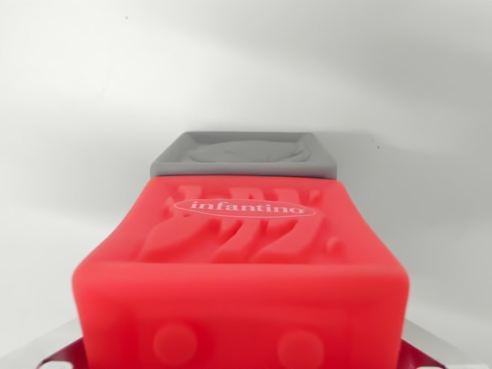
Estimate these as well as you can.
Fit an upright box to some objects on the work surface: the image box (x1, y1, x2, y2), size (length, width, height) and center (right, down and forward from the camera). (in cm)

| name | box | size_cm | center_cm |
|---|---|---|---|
| gray rubber block | [151, 131, 337, 179] | [5.4, 0.6, 5.3] | [0.2, -1.2, 13.7] |

